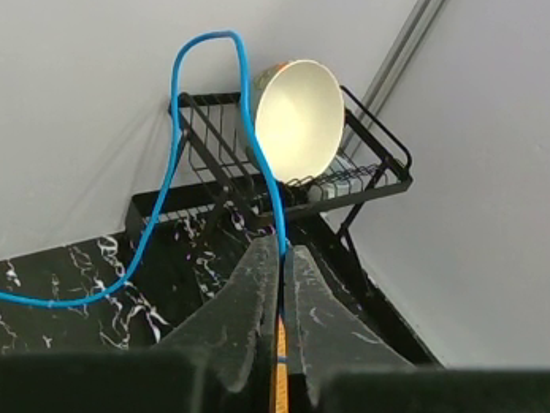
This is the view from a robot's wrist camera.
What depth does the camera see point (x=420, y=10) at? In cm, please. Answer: Depth: 88.9 cm.
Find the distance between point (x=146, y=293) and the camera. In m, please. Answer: Depth: 0.839 m.
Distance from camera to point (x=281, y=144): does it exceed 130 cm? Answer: No.
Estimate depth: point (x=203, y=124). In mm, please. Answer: Point (x=203, y=124) sits about 781 mm away.
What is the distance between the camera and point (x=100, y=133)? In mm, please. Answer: Close to 727 mm.
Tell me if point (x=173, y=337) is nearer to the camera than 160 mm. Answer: Yes.
